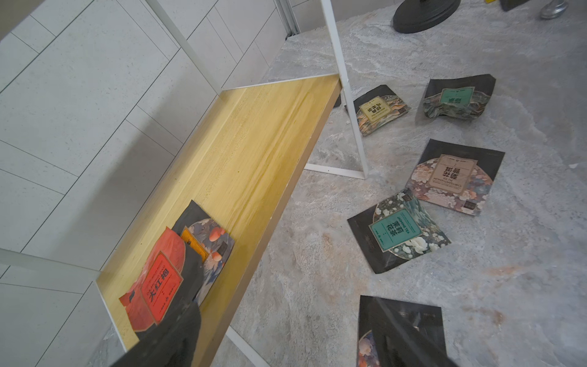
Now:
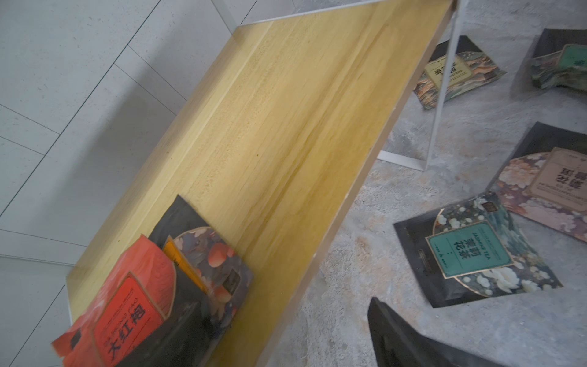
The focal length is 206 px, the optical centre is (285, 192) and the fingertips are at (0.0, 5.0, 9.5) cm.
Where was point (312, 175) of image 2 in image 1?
[269, 178]
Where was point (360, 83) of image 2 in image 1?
[294, 125]
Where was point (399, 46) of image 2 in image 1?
[314, 104]
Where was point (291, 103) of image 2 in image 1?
[258, 139]
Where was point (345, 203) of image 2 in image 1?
[286, 189]
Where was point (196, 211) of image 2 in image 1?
[202, 209]
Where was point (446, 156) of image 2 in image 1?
[379, 167]
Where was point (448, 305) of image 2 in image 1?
[386, 270]
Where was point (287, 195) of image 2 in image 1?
[256, 191]
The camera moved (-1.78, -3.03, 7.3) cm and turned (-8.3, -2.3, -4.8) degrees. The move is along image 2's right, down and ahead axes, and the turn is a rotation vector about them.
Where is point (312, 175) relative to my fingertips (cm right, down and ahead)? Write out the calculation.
Match in image 1: (269, 178)
Lens distortion: small
Without the rotation = (269, 178) rotated by (8.3, 2.3, 4.8) degrees = (280, 147)
Shift in x = 280 − 312 = -32 px
Pixels from centre = 280 − 285 = -5 px
Depth = (focal length × move right − pixels from centre × move ahead) ÷ shift = (206 × (-1.78) − (-5) × 7.3) ÷ (-32) = (-366.68 − (-36.5)) ÷ (-32) = -330.18 ÷ (-32) = 10.3 cm
Right of the camera = (x − centre x) × depth ÷ focal length = (312 − 285) × 10.3 ÷ 206 = 1.4 cm
Down from the camera = (y − centre y) × depth ÷ focal length = (175 − 192) × 10.3 ÷ 206 = -0.9 cm
Offset = (right, down, depth) − fingertips = (1.4, -0.9, 10.3) − (0.0, 5.0, 9.5) = (1.4, -5.9, 0.8) cm
If I closed now, would that point be between the fingertips? no
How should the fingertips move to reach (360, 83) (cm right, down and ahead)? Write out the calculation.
Match in image 1: (294, 125)
Lens distortion: small
Without the rotation = (294, 125) rotated by (8.3, 2.3, 4.8) degrees = (310, 91)
Shift in x = 310 − 360 = -50 px
Pixels from centre = 310 − 285 = 25 px
Depth = (focal length × move right − pixels from centre × move ahead) ÷ shift = (206 × (-1.78) − 25 × 7.3) ÷ (-50) = (-366.68 − 182.5) ÷ (-50) = -549.18 ÷ (-50) = 11.0 cm
Right of the camera ≈ 4.0 cm
Down from the camera ≈ -5.5 cm
Offset = (right, down, depth) − fingertips = (4.0, -5.5, 11.0) − (0.0, 5.0, 9.5) = (4.0, -10.5, 1.5) cm
If I closed now, would that point be between the fingertips? no
